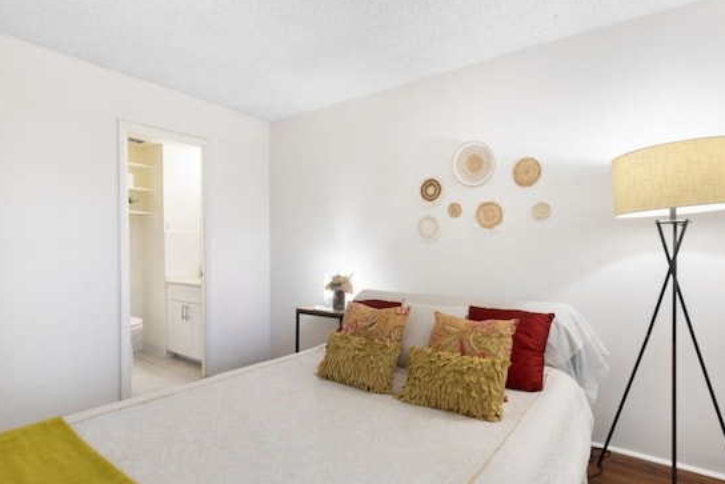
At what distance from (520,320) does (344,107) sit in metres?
2.49

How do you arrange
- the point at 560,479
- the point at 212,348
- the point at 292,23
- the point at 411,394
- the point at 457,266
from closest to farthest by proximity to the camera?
the point at 560,479
the point at 411,394
the point at 292,23
the point at 457,266
the point at 212,348

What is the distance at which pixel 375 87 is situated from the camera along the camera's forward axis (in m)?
3.22

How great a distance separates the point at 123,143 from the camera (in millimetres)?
3054

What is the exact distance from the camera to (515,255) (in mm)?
2580

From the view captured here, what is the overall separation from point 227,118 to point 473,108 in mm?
2356

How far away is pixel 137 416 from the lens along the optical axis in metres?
1.56

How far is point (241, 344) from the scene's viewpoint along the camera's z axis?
152 inches

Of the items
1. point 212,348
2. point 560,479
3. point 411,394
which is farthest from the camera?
point 212,348

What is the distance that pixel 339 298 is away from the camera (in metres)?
3.26

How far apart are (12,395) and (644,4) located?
14.5ft

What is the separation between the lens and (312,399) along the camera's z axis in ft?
5.76

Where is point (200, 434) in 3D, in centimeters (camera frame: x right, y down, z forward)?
(-60, 71, 142)

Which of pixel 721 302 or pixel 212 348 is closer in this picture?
pixel 721 302

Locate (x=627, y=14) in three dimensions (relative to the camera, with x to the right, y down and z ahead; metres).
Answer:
(1.51, -1.29, 2.18)

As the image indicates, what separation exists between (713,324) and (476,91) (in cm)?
202

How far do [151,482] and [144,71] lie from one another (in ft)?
9.65

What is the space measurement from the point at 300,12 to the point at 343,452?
2.23m

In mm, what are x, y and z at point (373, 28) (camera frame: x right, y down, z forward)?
(73, -1279, 2368)

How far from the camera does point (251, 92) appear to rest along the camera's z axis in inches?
134

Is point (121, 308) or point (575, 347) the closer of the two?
point (575, 347)

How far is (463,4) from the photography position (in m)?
2.13

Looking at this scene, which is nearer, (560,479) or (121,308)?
(560,479)
